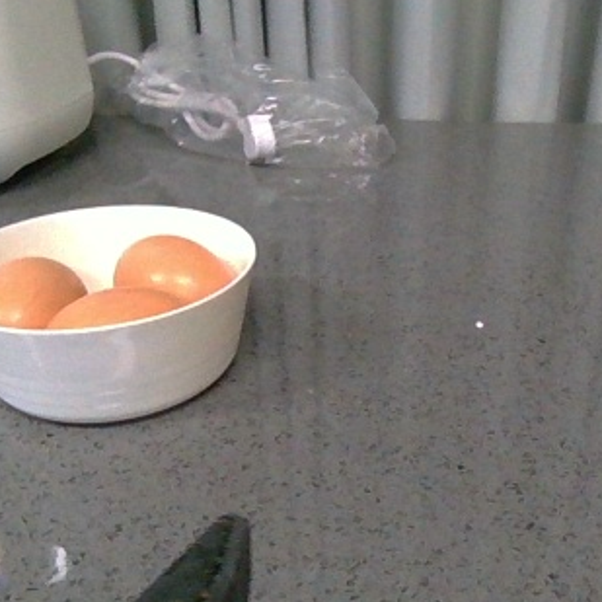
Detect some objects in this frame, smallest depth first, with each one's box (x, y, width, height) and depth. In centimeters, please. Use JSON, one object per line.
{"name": "brown egg", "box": [47, 288, 136, 41], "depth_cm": 27.2}
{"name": "brown egg", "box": [113, 236, 121, 68], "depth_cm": 31.2}
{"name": "clear plastic bag", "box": [127, 37, 268, 132], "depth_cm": 61.0}

